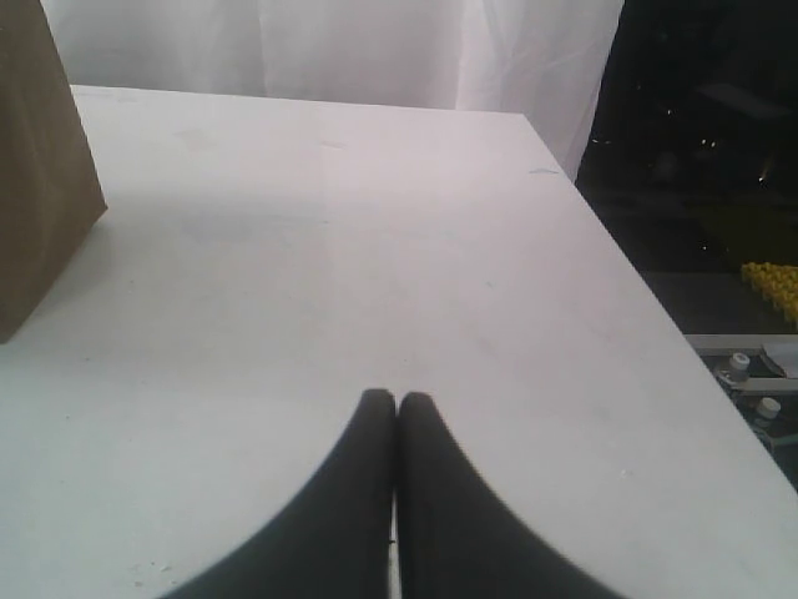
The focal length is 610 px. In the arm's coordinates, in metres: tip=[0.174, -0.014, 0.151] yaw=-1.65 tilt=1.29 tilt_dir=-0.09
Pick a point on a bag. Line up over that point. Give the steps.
Bag: at (39, 162)
Going straight down, the gripper lands: below the picture
Gap right in the picture ≈ -0.210 m
Gap up in the picture ≈ 0.267 m
Picture right, in the arm's axes = (cos(yaw), sin(yaw)) = (cos(-1.65), sin(-1.65)) = (-0.079, -0.997)
Picture up, in the arm's axes = (-sin(yaw), cos(yaw)) = (0.997, -0.079)
Move = gap right · picture right + gap up · picture up = -0.210 · (-0.079, -0.997) + 0.267 · (0.997, -0.079) = (0.283, 0.188) m
New position = tip + move = (0.174, -0.014) + (0.283, 0.188) = (0.457, 0.174) m
Distance to move = √(0.283² + 0.188²) = 0.340 m
Lined up to begin with (within 0.02 m)? 0.340 ≥ 0.02, so no
